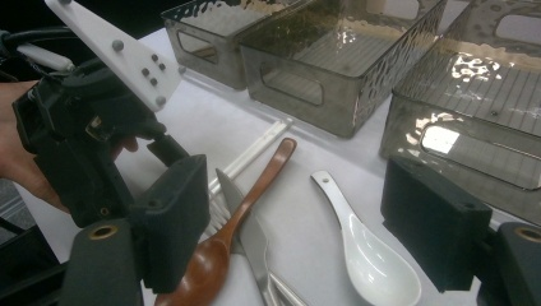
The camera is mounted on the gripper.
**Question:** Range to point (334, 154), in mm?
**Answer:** 288 mm

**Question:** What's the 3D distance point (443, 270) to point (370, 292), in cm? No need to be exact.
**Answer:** 13 cm

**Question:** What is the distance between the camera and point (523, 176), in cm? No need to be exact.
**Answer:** 25 cm

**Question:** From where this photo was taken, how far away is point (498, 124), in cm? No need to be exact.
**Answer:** 19 cm

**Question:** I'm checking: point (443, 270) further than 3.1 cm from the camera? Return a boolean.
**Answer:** true

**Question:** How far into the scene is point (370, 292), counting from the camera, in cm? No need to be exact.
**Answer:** 18 cm

